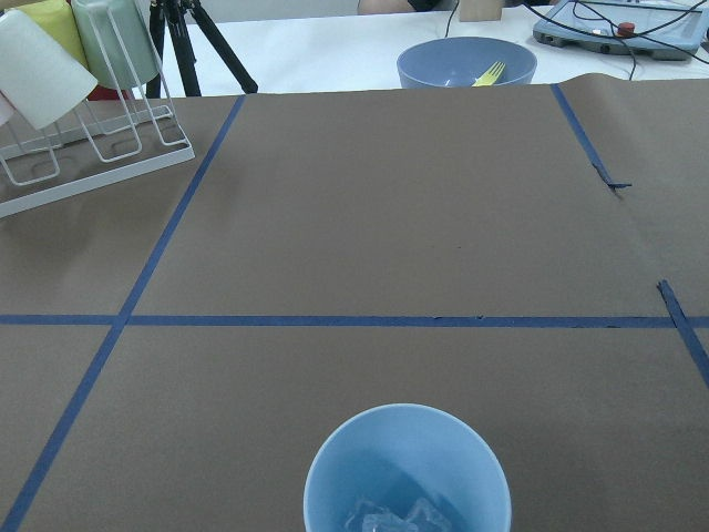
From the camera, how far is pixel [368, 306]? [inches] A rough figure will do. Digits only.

15

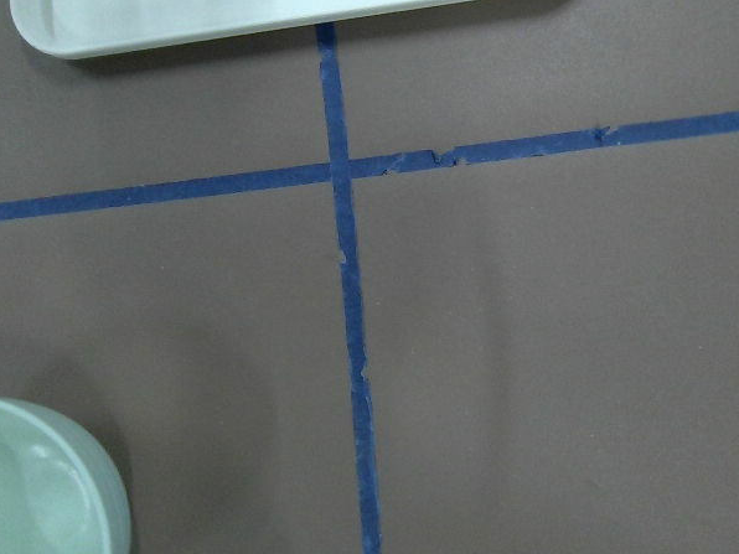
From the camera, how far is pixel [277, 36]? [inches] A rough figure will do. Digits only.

12

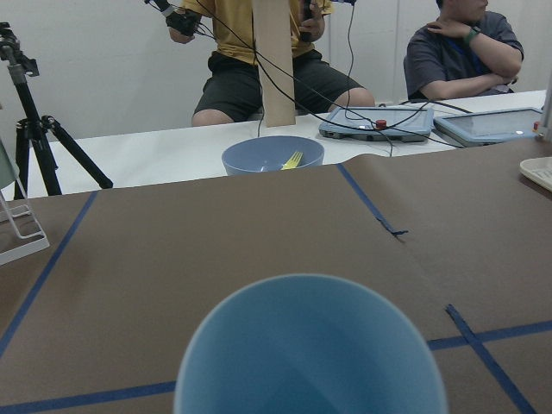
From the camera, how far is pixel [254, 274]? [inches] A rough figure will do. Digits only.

17

